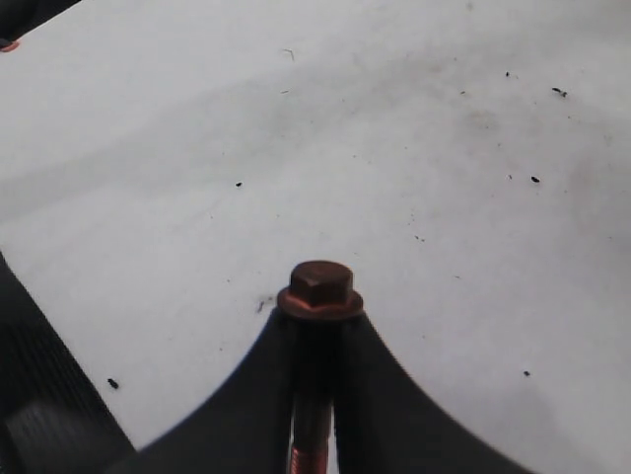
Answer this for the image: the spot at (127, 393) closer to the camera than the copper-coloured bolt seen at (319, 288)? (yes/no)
no
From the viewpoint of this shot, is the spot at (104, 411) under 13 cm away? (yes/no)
no
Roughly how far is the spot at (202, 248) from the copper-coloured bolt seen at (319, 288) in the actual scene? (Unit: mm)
My estimate is 198 mm.
